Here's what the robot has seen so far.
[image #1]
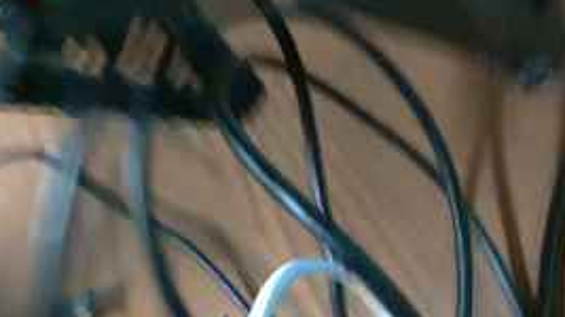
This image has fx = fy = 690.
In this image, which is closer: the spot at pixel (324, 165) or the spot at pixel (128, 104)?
The spot at pixel (128, 104).

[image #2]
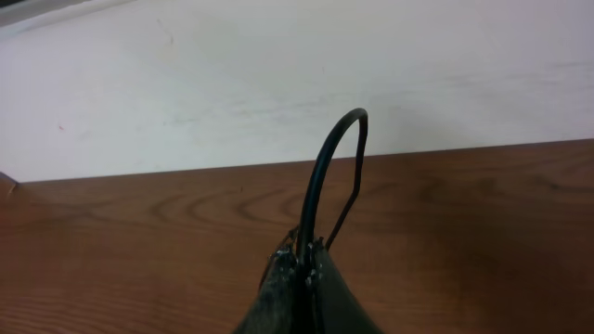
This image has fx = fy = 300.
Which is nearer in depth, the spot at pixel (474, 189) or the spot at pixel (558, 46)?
The spot at pixel (558, 46).

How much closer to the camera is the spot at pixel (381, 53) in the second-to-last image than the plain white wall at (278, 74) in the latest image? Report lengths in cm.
14.4 centimetres.

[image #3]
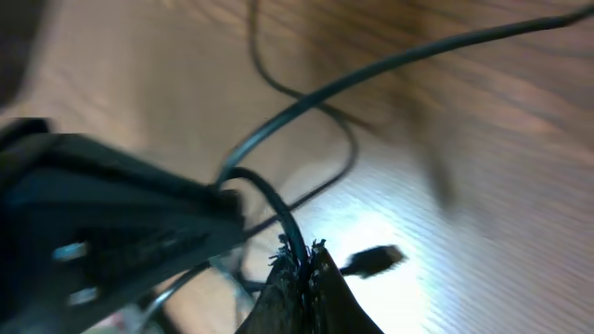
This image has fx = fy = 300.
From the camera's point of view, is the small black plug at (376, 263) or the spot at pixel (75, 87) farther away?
The spot at pixel (75, 87).

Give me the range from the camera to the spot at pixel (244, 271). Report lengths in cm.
33.0 centimetres.

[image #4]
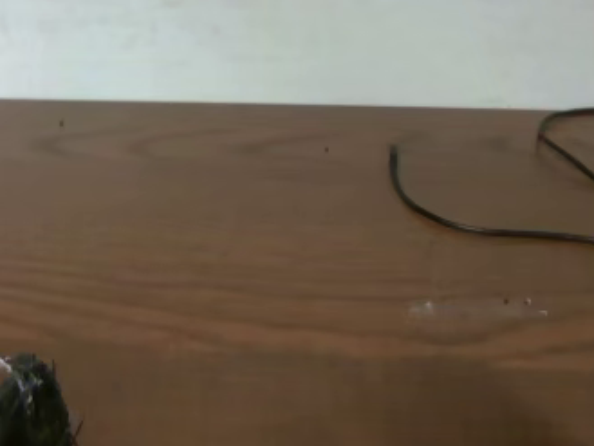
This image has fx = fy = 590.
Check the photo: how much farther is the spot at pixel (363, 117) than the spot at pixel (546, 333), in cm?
25.3 centimetres.

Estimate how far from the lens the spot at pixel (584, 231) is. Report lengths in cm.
40.6 centimetres.

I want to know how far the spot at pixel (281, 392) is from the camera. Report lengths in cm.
30.9 centimetres.

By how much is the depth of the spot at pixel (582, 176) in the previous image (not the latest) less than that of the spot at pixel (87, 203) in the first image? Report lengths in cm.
19.2 centimetres.

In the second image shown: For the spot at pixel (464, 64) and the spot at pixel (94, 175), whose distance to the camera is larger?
The spot at pixel (94, 175).

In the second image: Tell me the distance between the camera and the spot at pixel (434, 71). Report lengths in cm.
42.3 centimetres.

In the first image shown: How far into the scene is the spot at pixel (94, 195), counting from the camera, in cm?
36.3 centimetres.

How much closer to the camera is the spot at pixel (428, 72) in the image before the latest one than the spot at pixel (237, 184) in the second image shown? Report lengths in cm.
40.3 centimetres.

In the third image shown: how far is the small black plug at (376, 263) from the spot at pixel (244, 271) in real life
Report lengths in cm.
15.3 centimetres.

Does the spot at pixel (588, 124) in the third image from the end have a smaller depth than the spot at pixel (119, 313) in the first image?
No.

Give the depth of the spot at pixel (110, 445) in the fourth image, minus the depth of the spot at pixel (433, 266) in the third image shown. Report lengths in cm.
7.1 centimetres.

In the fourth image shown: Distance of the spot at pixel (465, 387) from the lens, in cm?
30.3 centimetres.

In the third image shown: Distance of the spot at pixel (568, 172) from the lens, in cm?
17.4 centimetres.

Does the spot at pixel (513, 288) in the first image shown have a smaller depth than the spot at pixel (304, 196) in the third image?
Yes.

